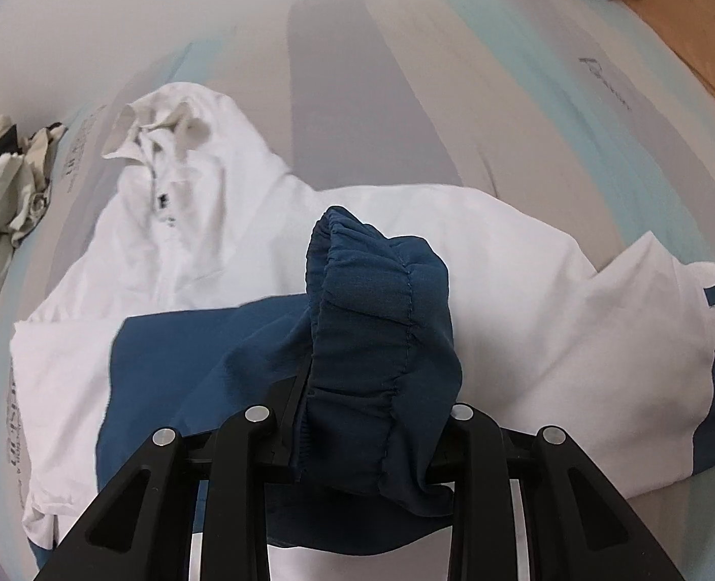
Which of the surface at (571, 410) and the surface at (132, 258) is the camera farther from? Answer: Seen from the camera, of the surface at (571, 410) and the surface at (132, 258) the further one is the surface at (132, 258).
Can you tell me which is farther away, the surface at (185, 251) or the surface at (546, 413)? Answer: When the surface at (185, 251) and the surface at (546, 413) are compared by camera distance, the farther is the surface at (185, 251).
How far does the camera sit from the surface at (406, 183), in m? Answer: Measured from the camera, the surface at (406, 183) is 0.257 m away.
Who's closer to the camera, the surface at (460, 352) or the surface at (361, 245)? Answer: Depth-wise, of the surface at (460, 352) and the surface at (361, 245), the nearer is the surface at (361, 245).
